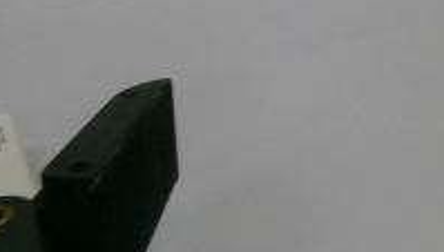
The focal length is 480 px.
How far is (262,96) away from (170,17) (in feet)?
0.26

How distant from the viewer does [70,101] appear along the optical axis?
0.771 ft

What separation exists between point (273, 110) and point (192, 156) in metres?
0.05

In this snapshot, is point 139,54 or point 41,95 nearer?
point 41,95

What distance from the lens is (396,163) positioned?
9.06 inches

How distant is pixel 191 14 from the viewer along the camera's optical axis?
0.938 ft

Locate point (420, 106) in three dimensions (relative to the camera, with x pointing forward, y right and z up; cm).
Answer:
(25.8, 11.1, 1.1)

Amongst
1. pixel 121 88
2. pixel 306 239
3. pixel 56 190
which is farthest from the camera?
pixel 121 88

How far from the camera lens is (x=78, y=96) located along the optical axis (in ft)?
0.78

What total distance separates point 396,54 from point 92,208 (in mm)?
255

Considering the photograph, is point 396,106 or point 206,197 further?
point 396,106

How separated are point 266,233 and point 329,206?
0.03m

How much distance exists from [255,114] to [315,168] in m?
0.04

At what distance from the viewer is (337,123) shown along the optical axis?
243 mm

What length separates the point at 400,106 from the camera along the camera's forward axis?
0.841 feet

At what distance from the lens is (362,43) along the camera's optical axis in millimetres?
287

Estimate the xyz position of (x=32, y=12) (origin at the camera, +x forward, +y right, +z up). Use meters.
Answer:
(0.272, -0.102, 0.062)

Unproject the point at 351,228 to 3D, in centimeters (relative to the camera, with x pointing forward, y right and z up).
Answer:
(20.6, 5.6, -4.4)

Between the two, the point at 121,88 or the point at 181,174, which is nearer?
the point at 181,174

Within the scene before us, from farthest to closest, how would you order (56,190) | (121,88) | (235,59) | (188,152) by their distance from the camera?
(235,59) → (121,88) → (188,152) → (56,190)

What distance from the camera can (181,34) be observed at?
27.5 cm

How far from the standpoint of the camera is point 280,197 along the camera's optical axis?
0.697ft

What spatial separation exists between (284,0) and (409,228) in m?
0.17
